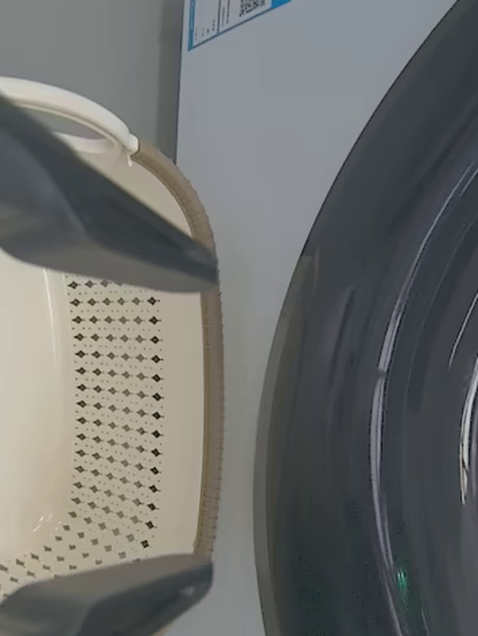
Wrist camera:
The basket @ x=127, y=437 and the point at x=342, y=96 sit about 23.9 cm from each other.
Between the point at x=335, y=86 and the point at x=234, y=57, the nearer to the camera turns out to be the point at x=335, y=86.
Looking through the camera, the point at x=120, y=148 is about 34.3 cm away.
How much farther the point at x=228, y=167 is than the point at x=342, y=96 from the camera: 7.4 cm.
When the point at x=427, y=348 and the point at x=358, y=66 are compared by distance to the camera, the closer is the point at x=427, y=348.
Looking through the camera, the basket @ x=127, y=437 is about 42.3 cm away.
